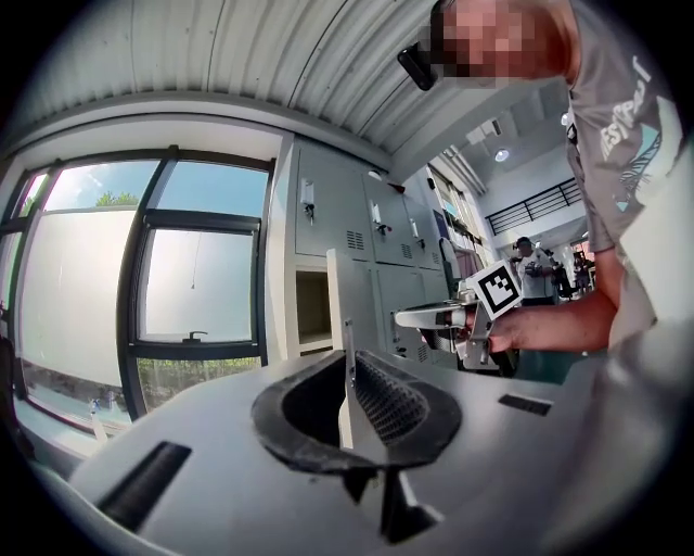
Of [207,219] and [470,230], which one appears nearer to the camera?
[207,219]

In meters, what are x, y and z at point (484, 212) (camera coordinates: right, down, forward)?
(5.424, -2.523, 5.193)

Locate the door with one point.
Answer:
(350, 308)

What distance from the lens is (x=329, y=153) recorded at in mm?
1276

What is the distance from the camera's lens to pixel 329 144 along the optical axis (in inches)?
51.07

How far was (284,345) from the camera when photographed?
363 mm

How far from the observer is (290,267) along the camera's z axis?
39.9 cm

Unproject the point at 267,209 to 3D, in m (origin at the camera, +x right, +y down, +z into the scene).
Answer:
(-0.604, -0.497, 1.103)

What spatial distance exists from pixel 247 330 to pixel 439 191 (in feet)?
15.109

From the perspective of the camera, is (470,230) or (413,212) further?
(470,230)

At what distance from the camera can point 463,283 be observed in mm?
246

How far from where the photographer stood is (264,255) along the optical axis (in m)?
1.026

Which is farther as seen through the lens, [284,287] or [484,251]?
[484,251]

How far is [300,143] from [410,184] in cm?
146.9

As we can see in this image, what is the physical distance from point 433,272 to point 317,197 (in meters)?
0.674

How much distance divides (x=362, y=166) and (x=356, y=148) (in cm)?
20.2

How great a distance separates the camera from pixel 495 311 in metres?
0.178

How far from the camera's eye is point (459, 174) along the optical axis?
4.281m
